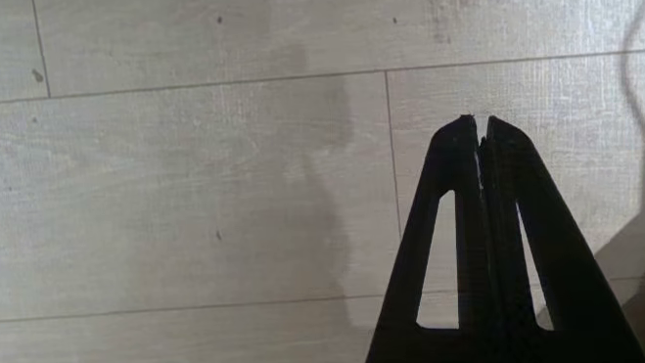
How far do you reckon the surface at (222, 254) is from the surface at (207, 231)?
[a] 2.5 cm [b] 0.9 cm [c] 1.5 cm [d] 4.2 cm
[a]
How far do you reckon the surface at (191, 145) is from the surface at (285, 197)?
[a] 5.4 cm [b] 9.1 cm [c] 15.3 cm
[b]
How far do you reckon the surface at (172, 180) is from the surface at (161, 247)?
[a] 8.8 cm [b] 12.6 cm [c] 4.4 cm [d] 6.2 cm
[d]
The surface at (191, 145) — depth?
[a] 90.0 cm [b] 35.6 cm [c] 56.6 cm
[c]
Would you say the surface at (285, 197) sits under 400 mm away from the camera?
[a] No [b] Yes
[a]
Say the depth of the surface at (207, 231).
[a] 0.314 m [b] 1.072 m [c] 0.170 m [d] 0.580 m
[d]
